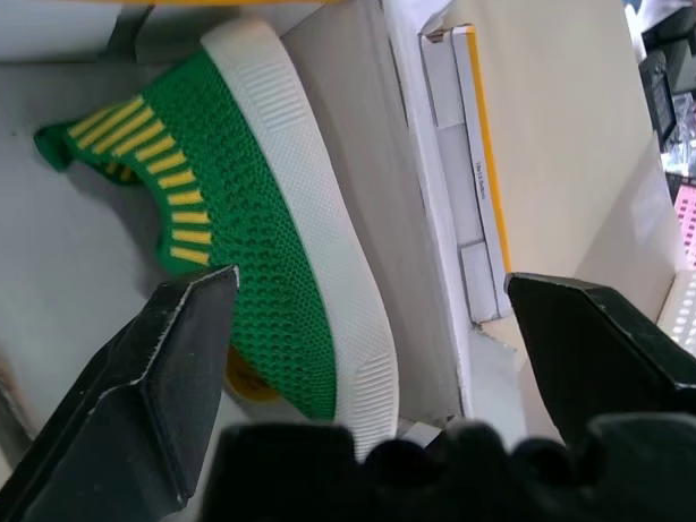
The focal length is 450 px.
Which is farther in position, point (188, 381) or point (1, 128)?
point (1, 128)

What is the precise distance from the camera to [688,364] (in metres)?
0.062

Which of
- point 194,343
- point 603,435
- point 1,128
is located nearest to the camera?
point 603,435

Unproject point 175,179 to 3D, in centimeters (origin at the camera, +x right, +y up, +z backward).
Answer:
(-5.1, 2.4, -13.1)

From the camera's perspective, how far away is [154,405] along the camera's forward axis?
2.38 inches

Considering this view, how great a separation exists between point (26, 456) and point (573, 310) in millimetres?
84

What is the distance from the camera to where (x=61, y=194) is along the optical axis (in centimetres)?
12.8

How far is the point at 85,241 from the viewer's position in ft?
0.428

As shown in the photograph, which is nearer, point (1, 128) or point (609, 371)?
point (609, 371)

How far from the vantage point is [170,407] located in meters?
0.065

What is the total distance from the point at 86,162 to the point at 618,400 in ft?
0.460

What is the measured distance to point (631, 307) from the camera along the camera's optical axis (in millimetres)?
74

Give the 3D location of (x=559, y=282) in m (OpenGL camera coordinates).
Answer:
(0.040, -0.004, -0.086)

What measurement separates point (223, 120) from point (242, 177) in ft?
0.053

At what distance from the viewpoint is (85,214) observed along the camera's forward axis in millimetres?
131

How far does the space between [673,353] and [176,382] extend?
73mm

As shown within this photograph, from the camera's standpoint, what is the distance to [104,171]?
5.13 inches

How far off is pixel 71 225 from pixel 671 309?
50.9 centimetres

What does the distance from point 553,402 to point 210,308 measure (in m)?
0.067

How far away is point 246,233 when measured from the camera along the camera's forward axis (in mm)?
130

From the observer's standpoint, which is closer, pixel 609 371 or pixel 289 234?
pixel 609 371

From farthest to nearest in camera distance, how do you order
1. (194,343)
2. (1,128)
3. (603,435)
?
(1,128), (194,343), (603,435)

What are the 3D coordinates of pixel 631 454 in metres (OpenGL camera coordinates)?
(0.032, -0.022, -0.050)
